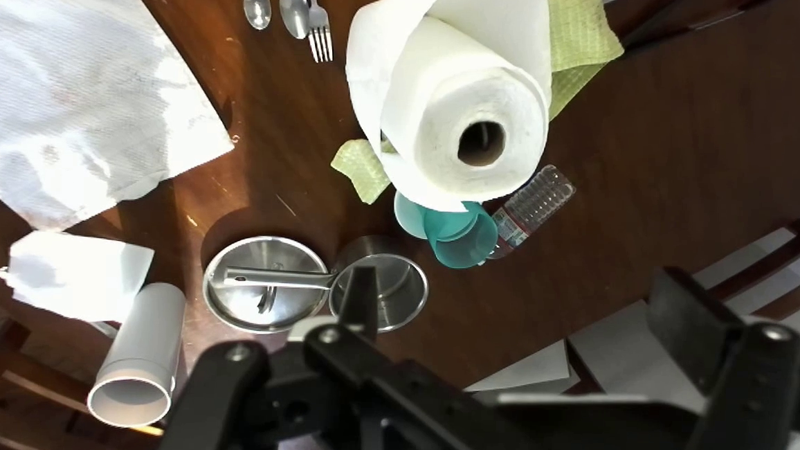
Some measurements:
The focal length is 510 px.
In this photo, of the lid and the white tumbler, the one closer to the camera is the white tumbler.
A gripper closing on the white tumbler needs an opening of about 8.5 cm.
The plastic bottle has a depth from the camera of 79.7 cm.
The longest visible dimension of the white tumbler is 20.0 cm.
